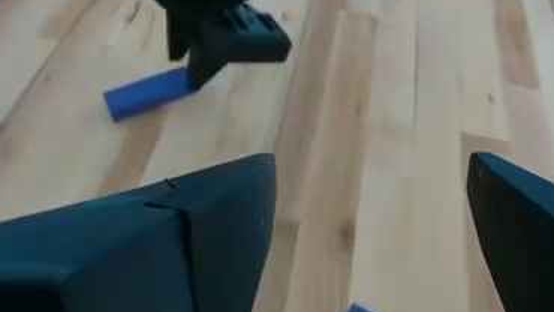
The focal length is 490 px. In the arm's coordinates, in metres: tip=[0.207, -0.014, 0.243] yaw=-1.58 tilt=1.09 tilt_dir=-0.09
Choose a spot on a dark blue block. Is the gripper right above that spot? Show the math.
Dark blue block: at (159, 89)
Going straight down, the gripper lands: below the image
Gap right in the image: about -0.127 m
Gap up in the image: about 0.232 m
Image right, in the arm's axes = (cos(yaw), sin(yaw)) = (cos(-1.58), sin(-1.58)) = (-0.009, -1.000)
Image up, in the arm's axes = (-sin(yaw), cos(yaw)) = (1.000, -0.009)
Move = gap right * image right + gap up * image up = -0.127 * (-0.009, -1.000) + 0.232 * (1.000, -0.009) = (0.233, 0.125) m
Target = tip + move = (0.207, -0.014) + (0.233, 0.125) = (0.440, 0.111) m
Distance to move = sqrt(0.233^2 + 0.125^2) = 0.264 m
Lined up (within 0.02 m)? 0.264 >= 0.02, so no
